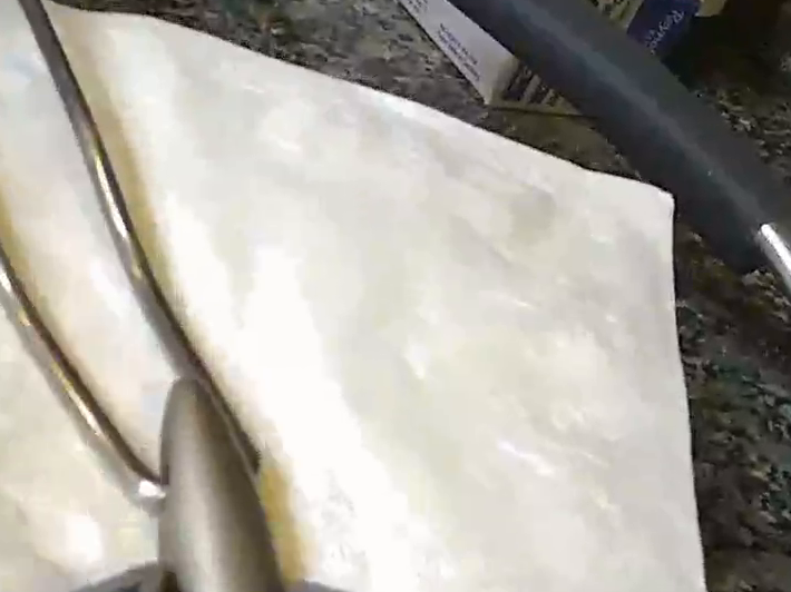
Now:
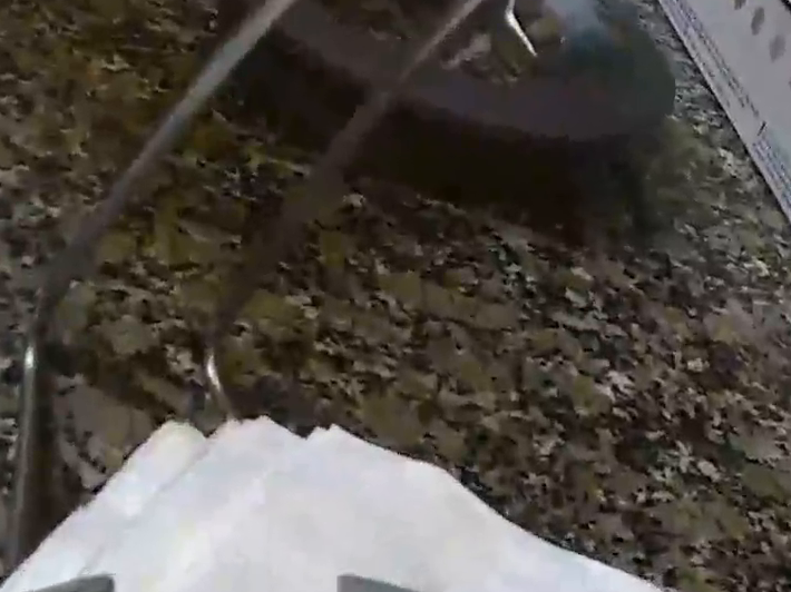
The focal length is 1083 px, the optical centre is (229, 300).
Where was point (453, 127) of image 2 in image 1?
out of view
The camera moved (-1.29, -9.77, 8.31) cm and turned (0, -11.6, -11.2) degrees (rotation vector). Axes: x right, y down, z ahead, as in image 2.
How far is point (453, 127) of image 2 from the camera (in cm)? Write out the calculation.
In image 1: out of view, so can't triangulate
Depth ~ 27.4 cm
